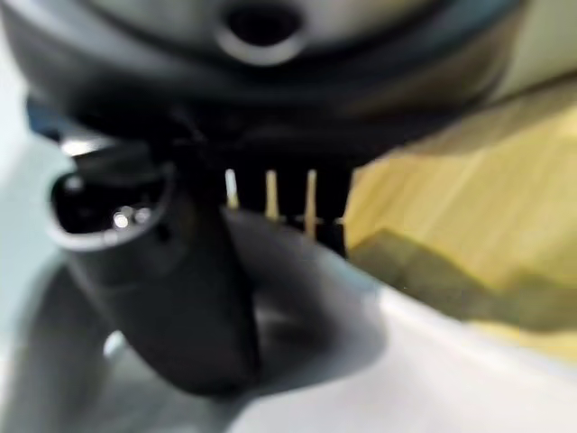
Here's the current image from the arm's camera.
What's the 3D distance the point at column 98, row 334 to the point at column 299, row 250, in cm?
11.0 cm
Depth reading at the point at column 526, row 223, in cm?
8.3 cm
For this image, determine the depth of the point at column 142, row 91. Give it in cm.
4.3 cm
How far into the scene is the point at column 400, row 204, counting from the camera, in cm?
13.3 cm
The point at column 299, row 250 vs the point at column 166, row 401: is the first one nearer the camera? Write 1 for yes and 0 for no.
1
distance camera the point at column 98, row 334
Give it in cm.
12.6 cm
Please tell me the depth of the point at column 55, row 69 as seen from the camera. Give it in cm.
4.1 cm
